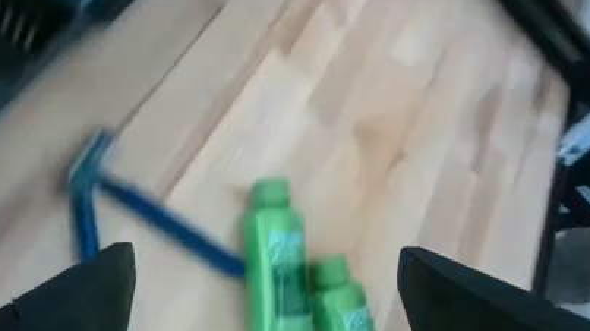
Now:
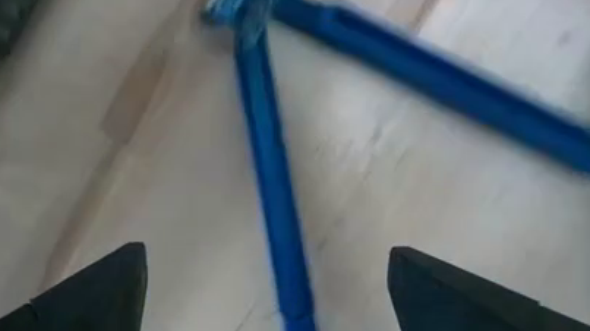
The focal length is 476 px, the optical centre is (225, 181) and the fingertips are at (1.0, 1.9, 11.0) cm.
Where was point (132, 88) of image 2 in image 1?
[2, 215]
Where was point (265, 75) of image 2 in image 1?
[91, 213]
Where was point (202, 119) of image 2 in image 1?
[46, 238]
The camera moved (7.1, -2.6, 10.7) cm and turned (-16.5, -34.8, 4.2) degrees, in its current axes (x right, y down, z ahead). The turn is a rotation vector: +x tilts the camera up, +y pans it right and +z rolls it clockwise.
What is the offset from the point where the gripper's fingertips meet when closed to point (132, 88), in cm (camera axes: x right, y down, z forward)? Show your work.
Match in image 1: (2, 215)
Lens distortion: small
Without the rotation = (2, 215) rotated by (16.5, 34.8, -4.2) degrees = (305, 80)
Parallax in x = 305 - 132 = 173 px
Pixels from centre = 305 - 225 = 80 px
Depth = (focal length * move right - pixels from centre * move ahead) / parallax = (476 * 7.1 - 80 * 10.7) / 173 = (3379.6 - 856) / 173 = 2523.6 / 173 = 14.6 cm
Right of the camera = (x - centre x) * depth / focal length = (132 - 225) * 14.6 / 476 = -2.9 cm
Down from the camera = (y - centre y) * depth / focal length = (88 - 181) * 14.6 / 476 = -2.9 cm
Offset = (right, down, depth) - fingertips = (-2.9, -2.9, 14.6) - (1.0, 1.9, 11.0) = (-3.9, -4.8, 3.6) cm
If I closed now, would that point be between the fingertips? no
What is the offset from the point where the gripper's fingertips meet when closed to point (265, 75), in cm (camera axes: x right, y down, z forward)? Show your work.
Match in image 1: (91, 213)
Lens distortion: small
Without the rotation = (91, 213) rotated by (16.5, 34.8, -4.2) degrees = (389, 68)
Parallax in x = 389 - 265 = 124 px
Pixels from centre = 389 - 225 = 164 px
Depth = (focal length * move right - pixels from centre * move ahead) / parallax = (476 * 7.1 - 164 * 10.7) / 124 = (3379.6 - 1754.8) / 124 = 1624.8 / 124 = 13.1 cm
Right of the camera = (x - centre x) * depth / focal length = (265 - 225) * 13.1 / 476 = 1.1 cm
Down from the camera = (y - centre y) * depth / focal length = (75 - 181) * 13.1 / 476 = -2.9 cm
Offset = (right, down, depth) - fingertips = (1.1, -2.9, 13.1) - (1.0, 1.9, 11.0) = (0.1, -4.8, 2.1) cm
If I closed now, would that point be between the fingertips? no
